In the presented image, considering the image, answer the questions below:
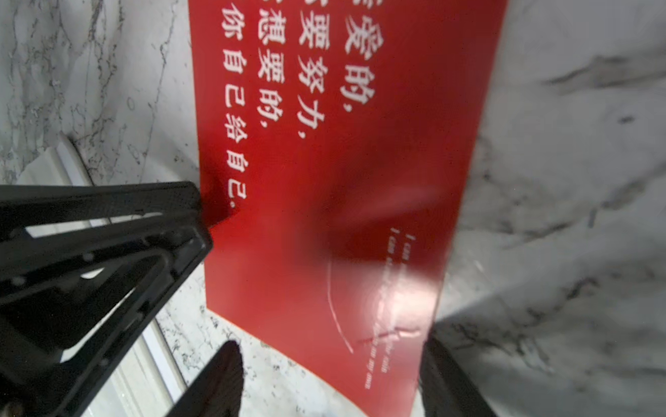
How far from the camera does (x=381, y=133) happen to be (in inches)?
3.40

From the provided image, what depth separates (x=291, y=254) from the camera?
0.120 metres

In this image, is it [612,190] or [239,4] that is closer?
[612,190]

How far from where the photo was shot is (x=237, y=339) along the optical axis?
160 millimetres

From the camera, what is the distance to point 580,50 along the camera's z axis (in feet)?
0.195

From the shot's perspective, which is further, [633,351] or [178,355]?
[178,355]

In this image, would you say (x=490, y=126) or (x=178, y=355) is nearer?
(x=490, y=126)

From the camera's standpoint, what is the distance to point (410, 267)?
9.5 centimetres

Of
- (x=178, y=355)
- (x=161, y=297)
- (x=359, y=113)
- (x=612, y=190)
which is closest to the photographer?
(x=612, y=190)

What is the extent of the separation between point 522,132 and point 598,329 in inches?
1.67

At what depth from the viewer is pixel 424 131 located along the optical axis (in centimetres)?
8.0

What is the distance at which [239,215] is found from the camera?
0.129 metres

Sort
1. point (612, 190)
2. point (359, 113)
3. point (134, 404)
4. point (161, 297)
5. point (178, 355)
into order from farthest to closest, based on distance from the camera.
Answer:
point (134, 404), point (178, 355), point (161, 297), point (359, 113), point (612, 190)

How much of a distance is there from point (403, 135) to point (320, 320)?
0.070 m

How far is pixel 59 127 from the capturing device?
0.657ft

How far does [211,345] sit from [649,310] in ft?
0.552

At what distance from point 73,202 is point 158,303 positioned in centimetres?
4.2

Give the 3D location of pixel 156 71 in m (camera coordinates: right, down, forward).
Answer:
(-0.070, -0.051, 0.130)

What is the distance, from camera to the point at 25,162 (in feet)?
0.848

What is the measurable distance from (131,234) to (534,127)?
11.3cm

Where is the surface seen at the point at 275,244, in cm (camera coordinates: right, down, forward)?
(-2.1, 1.1, 12.3)

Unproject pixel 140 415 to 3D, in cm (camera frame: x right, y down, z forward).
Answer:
(-12.8, 12.7, 24.0)

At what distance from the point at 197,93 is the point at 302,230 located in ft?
0.197
